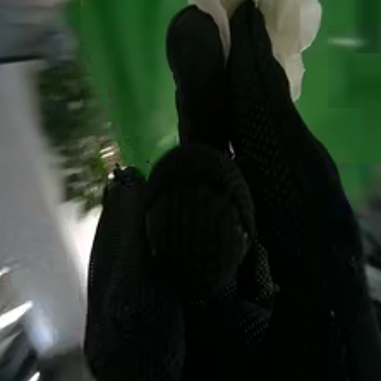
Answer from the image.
is the camera less than 5 feet away from the spot at [23, 33]
True or false? Answer: false
Pick the nearer of the spot at [90, 49] and the spot at [24, 356]. Answer: the spot at [90, 49]
Give the depth of the spot at [78, 205] relative to the camera. Answer: approximately 9.1 feet
how about the spot at [9, 258], is it farther than 20 feet from the camera
True or false? Answer: false
So how far away from us is the spot at [74, 253] in this picture? Answer: approximately 8.9 feet
Is it more than 6 feet from the camera to the spot at [85, 251]? True or false? Answer: true
